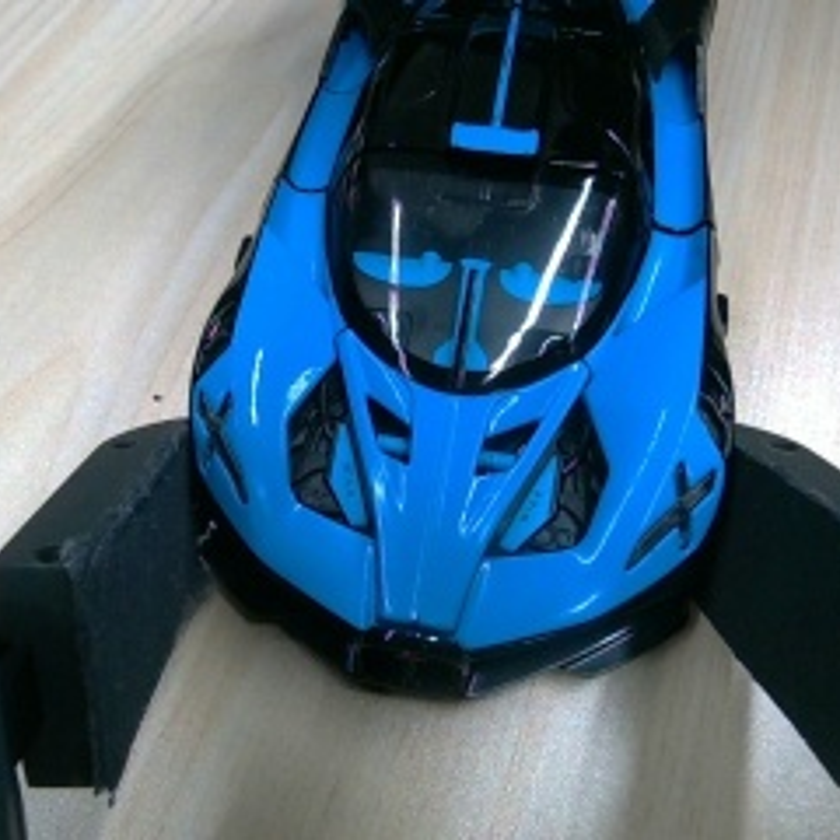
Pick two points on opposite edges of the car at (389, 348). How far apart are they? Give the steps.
Actual size ≈ 6.0 cm
Opposite edges: (197, 348), (722, 348)
Apparent size = 722 − 197 = 525 px
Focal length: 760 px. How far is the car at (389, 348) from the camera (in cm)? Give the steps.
Distance = focal length × actual size / apparent size = 760 × 6.0 / 525 = 8.7 cm
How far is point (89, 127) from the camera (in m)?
0.157
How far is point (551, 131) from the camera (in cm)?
9.5
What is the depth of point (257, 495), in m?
0.083
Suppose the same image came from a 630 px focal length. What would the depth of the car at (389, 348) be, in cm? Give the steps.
Distance = focal length × actual size / apparent size = 630 × 6.0 / 525 = 7.2 cm
